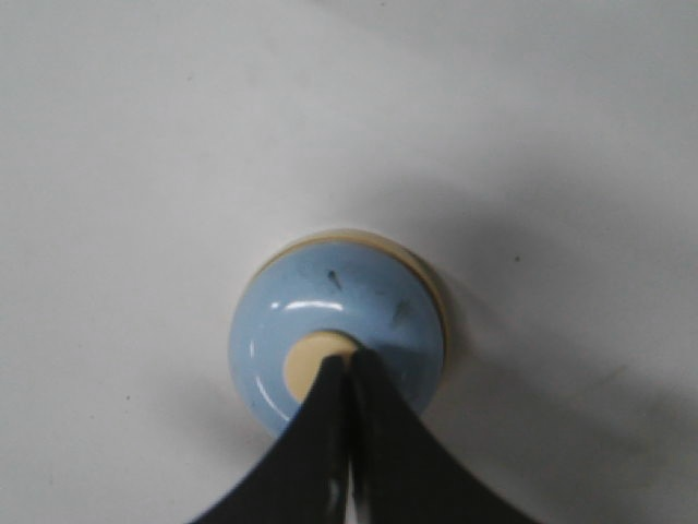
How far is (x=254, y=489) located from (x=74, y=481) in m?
0.151

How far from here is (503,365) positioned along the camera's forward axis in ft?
0.551

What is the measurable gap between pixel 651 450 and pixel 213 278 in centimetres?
14.7

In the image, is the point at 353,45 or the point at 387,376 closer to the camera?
the point at 387,376

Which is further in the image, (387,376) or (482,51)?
(482,51)

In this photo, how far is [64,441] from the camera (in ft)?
0.603

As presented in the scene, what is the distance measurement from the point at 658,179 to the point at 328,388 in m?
0.122

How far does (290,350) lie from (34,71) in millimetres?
127

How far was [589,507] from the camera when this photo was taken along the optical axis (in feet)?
0.557

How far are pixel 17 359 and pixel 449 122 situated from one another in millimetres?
162

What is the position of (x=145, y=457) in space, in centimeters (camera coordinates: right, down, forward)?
(-6.7, 7.0, 18.1)

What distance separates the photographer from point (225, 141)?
170 mm

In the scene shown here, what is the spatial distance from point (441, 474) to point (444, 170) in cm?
10.9

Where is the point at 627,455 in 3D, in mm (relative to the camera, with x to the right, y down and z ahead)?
(87, 64, 167)

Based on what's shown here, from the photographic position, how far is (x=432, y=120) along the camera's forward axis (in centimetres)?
16.3

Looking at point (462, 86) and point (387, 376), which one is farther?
point (462, 86)

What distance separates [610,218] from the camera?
16.1 centimetres

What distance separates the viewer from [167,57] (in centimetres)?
16.9

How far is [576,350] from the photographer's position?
0.542ft

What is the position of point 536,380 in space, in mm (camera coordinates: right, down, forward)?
(59, 41, 167)

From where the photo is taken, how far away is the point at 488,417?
170mm
